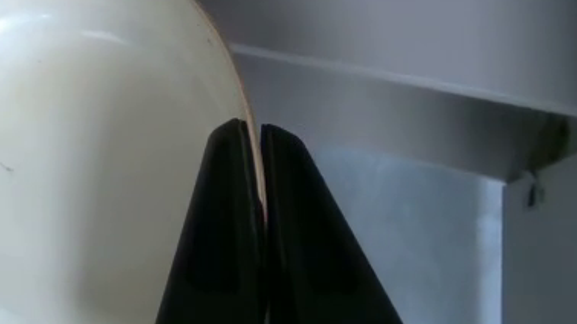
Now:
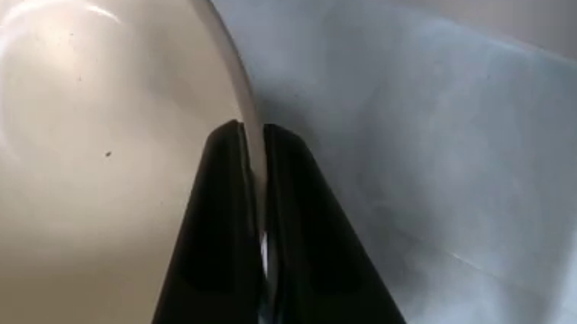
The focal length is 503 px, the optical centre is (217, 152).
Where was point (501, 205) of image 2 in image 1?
[416, 286]
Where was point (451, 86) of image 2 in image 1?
[357, 195]
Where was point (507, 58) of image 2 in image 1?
[394, 170]
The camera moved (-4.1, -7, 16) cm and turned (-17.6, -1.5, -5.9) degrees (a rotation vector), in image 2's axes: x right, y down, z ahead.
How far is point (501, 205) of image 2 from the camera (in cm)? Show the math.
In image 1: (416, 286)
Lens distortion: small
Without the rotation = (416, 286) rotated by (17.6, 1.5, 5.9) degrees = (417, 149)
Parallax in x = 417 - 501 = -84 px
Pixels from centre = 417 - 217 = 200 px
Depth = (focal length × move right - pixels from centre × move ahead) / parallax = (503 × (-4.1) - 200 × 16) / (-84) = (-2062.3 - 3200) / (-84) = -5262.3 / (-84) = 62.6 cm
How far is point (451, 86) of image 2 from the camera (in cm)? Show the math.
In image 1: (357, 195)
Lens distortion: small
Without the rotation = (357, 195) rotated by (17.6, 1.5, 5.9) degrees = (377, 54)
Parallax in x = 377 - 451 = -74 px
Pixels from centre = 377 - 217 = 160 px
Depth = (focal length × move right - pixels from centre × move ahead) / parallax = (503 × (-4.1) - 160 × 16) / (-74) = (-2062.3 - 2560) / (-74) = -4622.3 / (-74) = 62.5 cm
